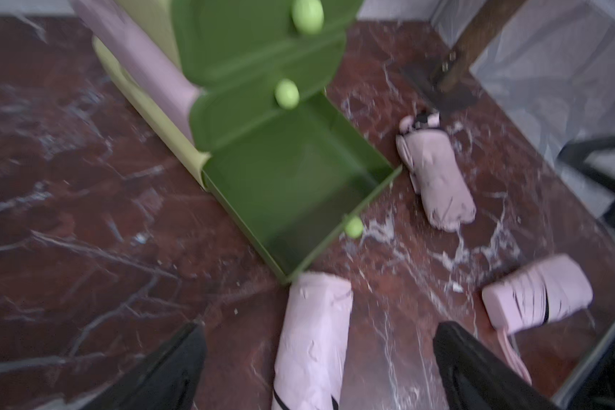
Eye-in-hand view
Lateral offset direction of the drawer at (225,30) relative to the TCP: left or right? Use a full sentence.
Answer:
With the gripper as reference, the drawer at (225,30) sits to the left.
How far should the end effector advance along its axis to be level with the drawer at (225,30)? A rough figure will do. Use a full sentence.
Answer:
Depth-wise, along the approach, the drawer at (225,30) lies in front of the fingers by 0.12 metres.
For the fingertips to meet the round pale green knob at (307,8), what sideways, vertical and forward/back shift is required? A rough figure will do. Use a full sentence.
Answer:
Seen from the gripper's frame, the fingertips reach the round pale green knob at (307,8) by moving 0.01 metres left, 0.12 metres up and 0.15 metres forward.
